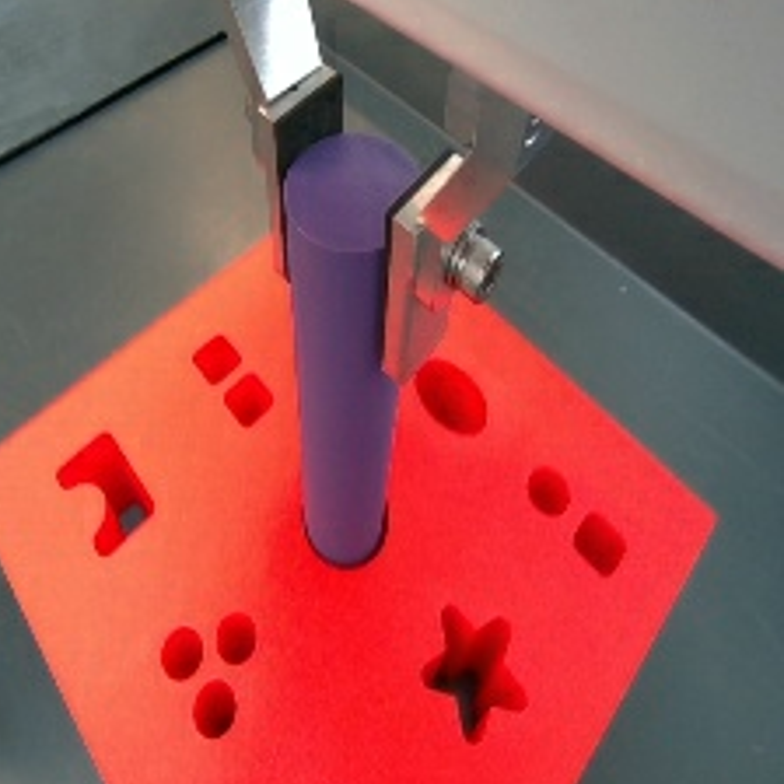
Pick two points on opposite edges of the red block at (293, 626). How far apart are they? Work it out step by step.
Physical size ≈ 22.9 cm
Endpoints: (103, 776), (585, 398)
Size in pixels = √((585 - 103)² + (776 - 398)²) = 613 px
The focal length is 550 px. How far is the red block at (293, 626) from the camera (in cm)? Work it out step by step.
Distance from the camera = focal length · physical size / size in pixels = 550 · 22.9 / 613 = 20.5 cm
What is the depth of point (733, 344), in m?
0.33
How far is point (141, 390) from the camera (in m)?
0.25
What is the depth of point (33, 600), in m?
0.21
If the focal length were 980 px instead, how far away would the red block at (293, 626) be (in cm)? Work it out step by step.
Distance from the camera = focal length · physical size / size in pixels = 980 · 22.9 / 613 = 36.6 cm
